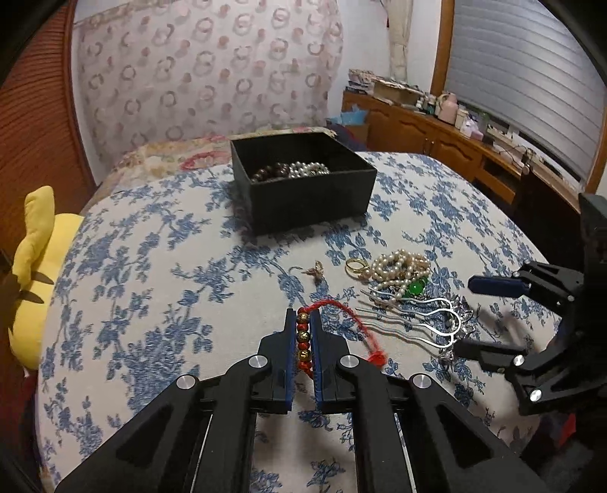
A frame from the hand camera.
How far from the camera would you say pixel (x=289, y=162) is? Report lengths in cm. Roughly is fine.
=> 30 cm from the camera.
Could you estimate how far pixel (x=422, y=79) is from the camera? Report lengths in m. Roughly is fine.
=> I'd estimate 1.39 m.
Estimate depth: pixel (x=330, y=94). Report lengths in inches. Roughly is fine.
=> I'd say 73 in.
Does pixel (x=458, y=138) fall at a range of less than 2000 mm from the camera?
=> yes
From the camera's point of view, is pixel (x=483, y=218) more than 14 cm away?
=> yes
